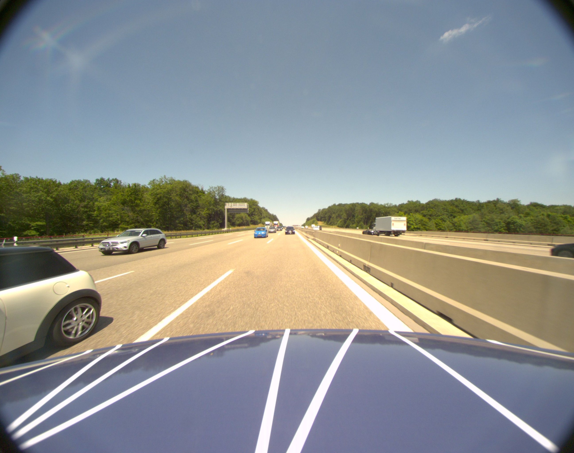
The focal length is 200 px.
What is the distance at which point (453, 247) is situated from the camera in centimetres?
1658

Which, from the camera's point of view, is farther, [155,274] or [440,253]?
[155,274]

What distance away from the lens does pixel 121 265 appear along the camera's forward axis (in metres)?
9.48

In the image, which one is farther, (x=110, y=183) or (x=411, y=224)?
(x=110, y=183)

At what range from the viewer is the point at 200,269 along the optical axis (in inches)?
314

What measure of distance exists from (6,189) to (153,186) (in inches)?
1305

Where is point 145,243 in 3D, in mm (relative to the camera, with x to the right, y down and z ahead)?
(-9808, 984, 13843)

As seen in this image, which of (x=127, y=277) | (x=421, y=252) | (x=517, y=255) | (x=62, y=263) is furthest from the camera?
(x=517, y=255)

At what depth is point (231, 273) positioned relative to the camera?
7.35 meters

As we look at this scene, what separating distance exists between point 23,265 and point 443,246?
23.0m

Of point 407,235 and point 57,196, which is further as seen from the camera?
point 57,196

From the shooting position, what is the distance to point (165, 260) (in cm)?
1079

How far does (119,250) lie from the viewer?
1244cm

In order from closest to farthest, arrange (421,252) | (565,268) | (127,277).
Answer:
(421,252) < (127,277) < (565,268)

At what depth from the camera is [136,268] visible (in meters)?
8.58

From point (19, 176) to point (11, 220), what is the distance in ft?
36.8

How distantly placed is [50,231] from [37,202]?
23.6 feet

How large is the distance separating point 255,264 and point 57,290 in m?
6.47

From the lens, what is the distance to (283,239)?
78.7ft

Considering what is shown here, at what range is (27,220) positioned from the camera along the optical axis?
42.3 meters

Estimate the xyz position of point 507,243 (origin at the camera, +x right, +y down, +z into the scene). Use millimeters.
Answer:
(23347, 1609, 21485)

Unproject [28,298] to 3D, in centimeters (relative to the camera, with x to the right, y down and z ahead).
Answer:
(-303, 81, 235)

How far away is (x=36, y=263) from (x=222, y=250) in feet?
40.5
